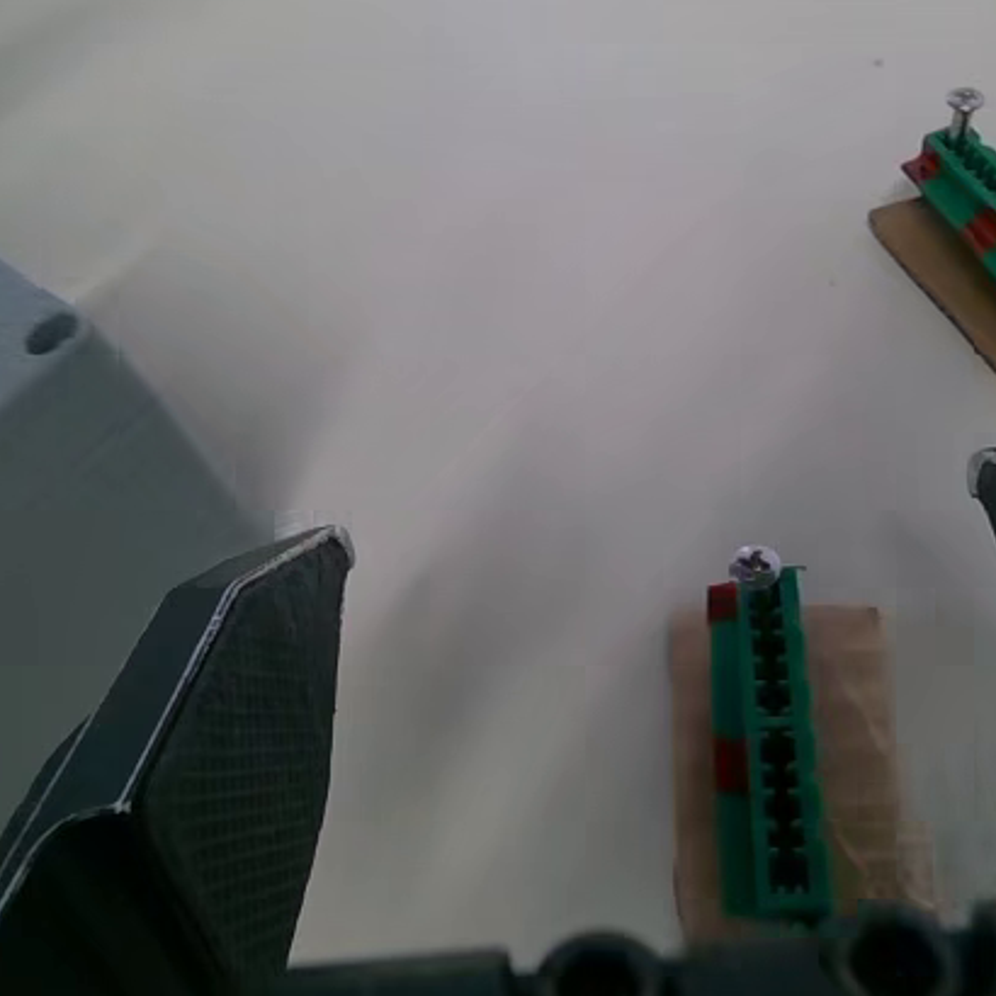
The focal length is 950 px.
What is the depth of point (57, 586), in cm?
12.0
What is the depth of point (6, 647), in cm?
11.8
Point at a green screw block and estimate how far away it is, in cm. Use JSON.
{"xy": [781, 739], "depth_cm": 11.4}
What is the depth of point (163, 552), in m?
0.13
